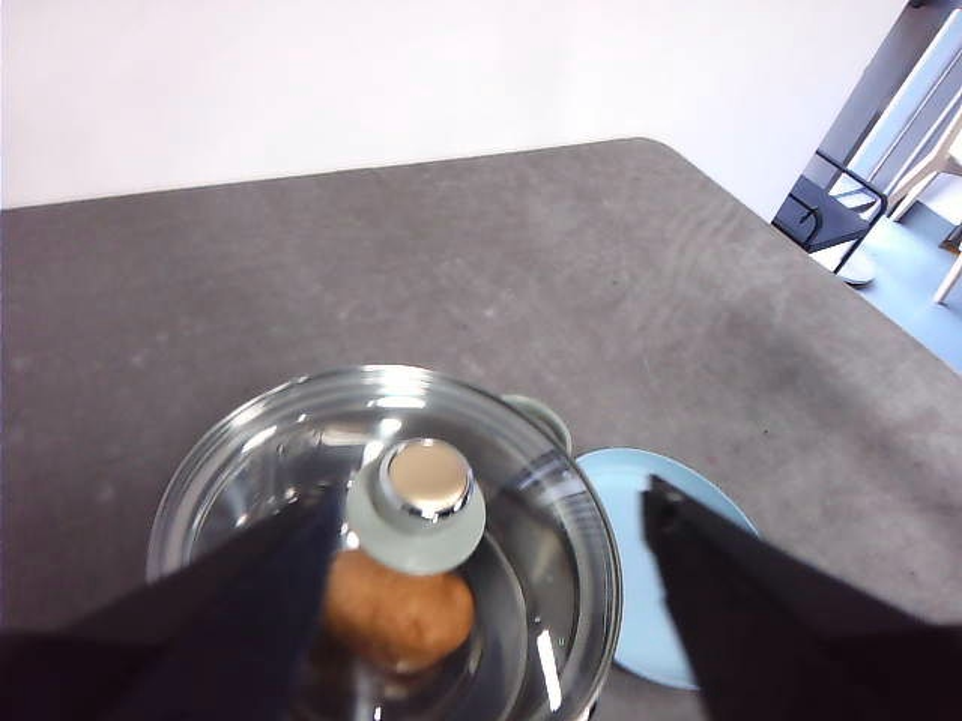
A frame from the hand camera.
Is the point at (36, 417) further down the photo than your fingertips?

no

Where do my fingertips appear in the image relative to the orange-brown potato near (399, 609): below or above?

above

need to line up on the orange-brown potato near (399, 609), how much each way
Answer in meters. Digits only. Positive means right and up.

-0.052, -0.186

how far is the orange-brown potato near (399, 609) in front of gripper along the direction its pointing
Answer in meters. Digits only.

0.197

